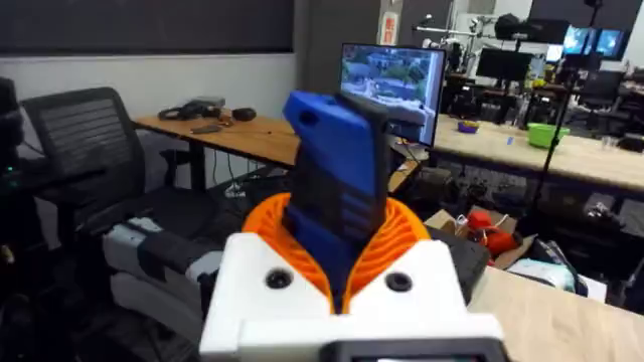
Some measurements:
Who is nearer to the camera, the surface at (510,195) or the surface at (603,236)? surface at (603,236)
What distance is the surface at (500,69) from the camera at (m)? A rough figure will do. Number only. 4.4
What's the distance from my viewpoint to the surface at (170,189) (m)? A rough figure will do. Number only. 1.9
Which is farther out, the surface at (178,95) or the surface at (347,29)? surface at (347,29)
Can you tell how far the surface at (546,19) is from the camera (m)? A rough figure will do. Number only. 5.9
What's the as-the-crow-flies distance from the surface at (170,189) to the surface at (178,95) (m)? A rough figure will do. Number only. 0.7
